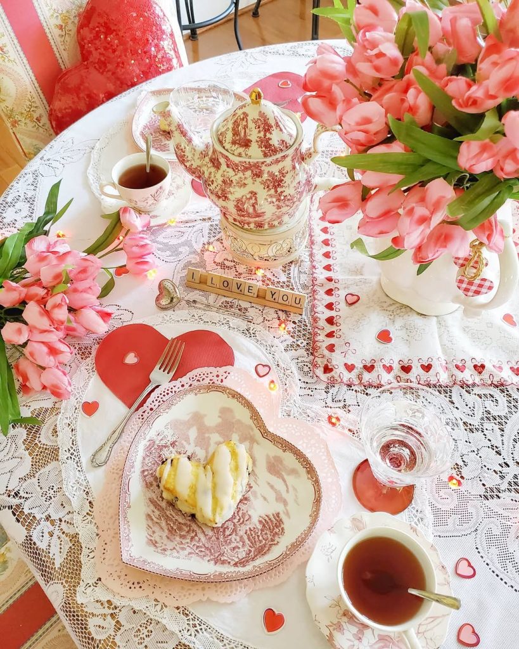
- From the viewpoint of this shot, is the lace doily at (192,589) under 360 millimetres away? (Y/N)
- N
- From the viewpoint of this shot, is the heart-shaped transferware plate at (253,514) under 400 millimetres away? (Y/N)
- N
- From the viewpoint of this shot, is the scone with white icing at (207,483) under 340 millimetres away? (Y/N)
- N
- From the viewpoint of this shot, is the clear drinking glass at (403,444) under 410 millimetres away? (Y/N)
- N
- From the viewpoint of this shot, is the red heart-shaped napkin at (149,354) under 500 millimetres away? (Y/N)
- N
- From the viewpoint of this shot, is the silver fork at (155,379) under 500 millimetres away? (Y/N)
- N
